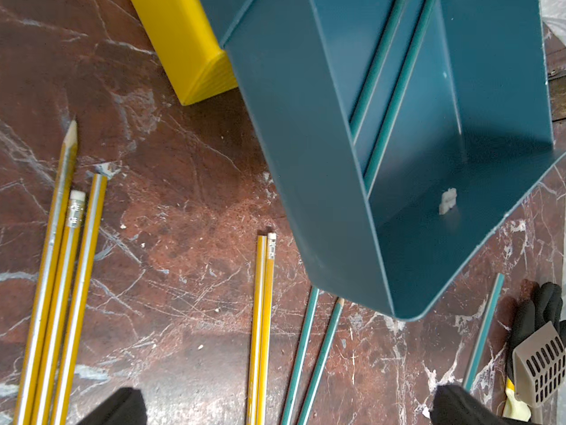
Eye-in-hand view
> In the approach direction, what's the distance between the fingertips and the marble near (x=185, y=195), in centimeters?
13.2 cm
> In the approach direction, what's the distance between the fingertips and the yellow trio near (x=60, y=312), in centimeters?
6.7 cm
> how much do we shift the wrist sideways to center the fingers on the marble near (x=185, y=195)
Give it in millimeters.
left 70 mm
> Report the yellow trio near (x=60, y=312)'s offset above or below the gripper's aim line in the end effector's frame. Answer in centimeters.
down 2.4 cm
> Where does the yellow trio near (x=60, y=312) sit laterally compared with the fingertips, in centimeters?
left 12.5 cm
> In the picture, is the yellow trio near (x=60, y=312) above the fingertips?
yes
